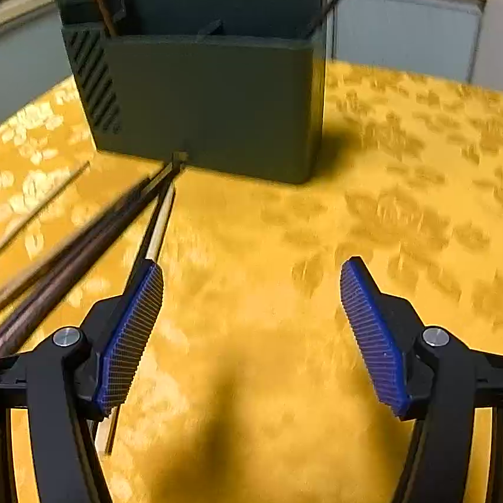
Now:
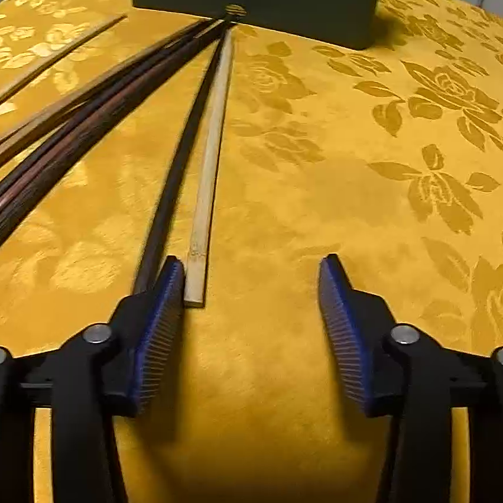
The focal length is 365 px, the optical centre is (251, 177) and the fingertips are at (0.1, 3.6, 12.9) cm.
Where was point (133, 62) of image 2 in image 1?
[86, 228]
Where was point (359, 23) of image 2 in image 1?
[292, 162]
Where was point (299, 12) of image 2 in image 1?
[239, 154]
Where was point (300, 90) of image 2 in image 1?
[224, 253]
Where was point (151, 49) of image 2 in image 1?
[102, 211]
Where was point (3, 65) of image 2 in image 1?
out of view
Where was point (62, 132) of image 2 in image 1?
[29, 300]
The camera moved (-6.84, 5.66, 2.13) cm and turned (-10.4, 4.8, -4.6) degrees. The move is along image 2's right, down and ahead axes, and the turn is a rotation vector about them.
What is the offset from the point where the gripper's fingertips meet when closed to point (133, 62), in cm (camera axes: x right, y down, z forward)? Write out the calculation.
Match in image 1: (86, 228)
Lens distortion: too large to triangulate
Estimated depth: about 20.9 cm
Right of the camera: about -7.3 cm
Down from the camera: about -7.0 cm
From the fingertips = (right, down, depth) - fingertips = (-7.3, -7.0, 20.9) - (0.1, 3.6, 12.9) = (-7.4, -10.6, 8.0) cm
Would the fingertips close on that exact spot? no
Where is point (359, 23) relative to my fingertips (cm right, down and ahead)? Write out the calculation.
Match in image 1: (292, 162)
Lens distortion: too large to triangulate
Estimated depth: about 24.3 cm
Right of the camera: about 7.9 cm
Down from the camera: about -11.3 cm
From the fingertips = (right, down, depth) - fingertips = (7.9, -11.3, 24.3) - (0.1, 3.6, 12.9) = (7.8, -14.9, 11.4) cm
Would the fingertips close on that exact spot? no
